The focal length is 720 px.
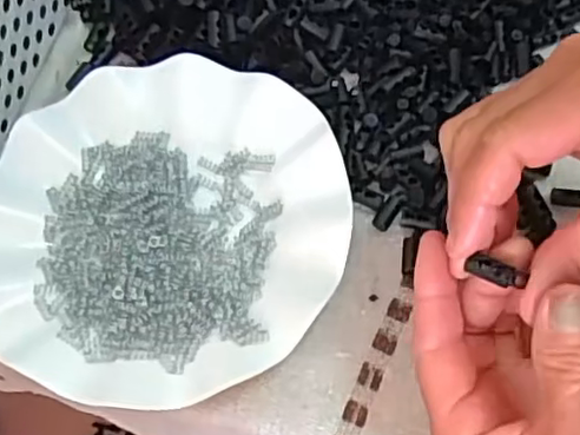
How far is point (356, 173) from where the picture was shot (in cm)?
37.6

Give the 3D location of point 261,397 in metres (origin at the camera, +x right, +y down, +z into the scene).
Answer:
(-0.013, 0.084, 0.334)

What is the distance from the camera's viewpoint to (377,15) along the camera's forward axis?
0.41 m

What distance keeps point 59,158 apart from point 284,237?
0.13 meters

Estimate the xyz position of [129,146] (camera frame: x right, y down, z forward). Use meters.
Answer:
(-0.086, -0.038, 0.391)

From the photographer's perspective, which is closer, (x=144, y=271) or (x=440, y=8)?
(x=144, y=271)

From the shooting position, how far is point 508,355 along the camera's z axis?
1.019ft

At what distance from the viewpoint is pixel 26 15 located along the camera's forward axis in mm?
398

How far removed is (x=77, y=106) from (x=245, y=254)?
0.408ft

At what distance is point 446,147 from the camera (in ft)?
0.96

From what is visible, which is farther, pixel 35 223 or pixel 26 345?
pixel 35 223

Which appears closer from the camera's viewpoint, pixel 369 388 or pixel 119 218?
pixel 369 388

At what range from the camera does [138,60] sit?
41.7 centimetres

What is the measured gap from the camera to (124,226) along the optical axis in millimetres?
368

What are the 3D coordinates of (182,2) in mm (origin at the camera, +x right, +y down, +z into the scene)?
(-59, -117, 399)

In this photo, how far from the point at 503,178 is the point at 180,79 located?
20.7 centimetres

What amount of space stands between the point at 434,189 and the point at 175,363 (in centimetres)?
15.5

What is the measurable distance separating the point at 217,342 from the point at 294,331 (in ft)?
0.12

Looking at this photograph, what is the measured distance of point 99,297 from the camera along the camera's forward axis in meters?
0.35

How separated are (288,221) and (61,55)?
17.6 centimetres

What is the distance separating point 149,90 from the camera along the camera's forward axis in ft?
1.31
